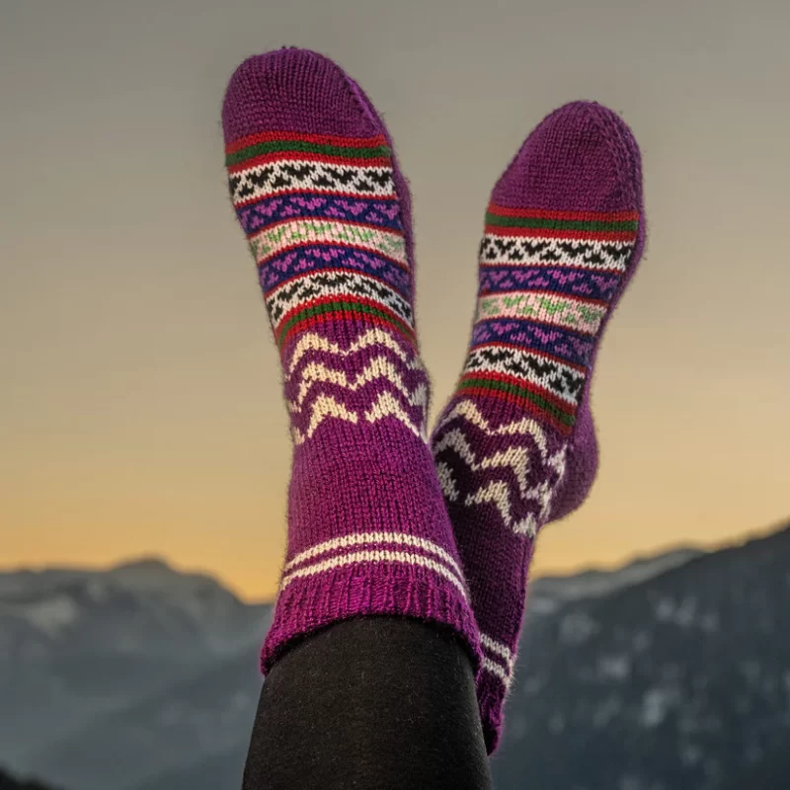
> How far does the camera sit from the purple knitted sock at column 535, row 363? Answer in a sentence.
The z-distance from the camera to the purple knitted sock at column 535, row 363 is 992 millimetres.
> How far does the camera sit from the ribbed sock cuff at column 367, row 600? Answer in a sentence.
The z-distance from the camera to the ribbed sock cuff at column 367, row 600 is 736 millimetres.
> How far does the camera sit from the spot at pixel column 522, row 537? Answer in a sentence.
The z-distance from the camera to the spot at pixel column 522, row 537 is 925 millimetres.
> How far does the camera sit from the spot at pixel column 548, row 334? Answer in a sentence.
The z-distance from the camera to the spot at pixel column 548, row 334 is 1012 millimetres.
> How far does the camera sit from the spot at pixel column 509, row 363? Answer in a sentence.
The z-distance from the camera to the spot at pixel column 509, row 363 is 989 millimetres.
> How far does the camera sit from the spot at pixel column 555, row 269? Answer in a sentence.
The z-distance from the camera to the spot at pixel column 555, row 269 is 1043 millimetres.
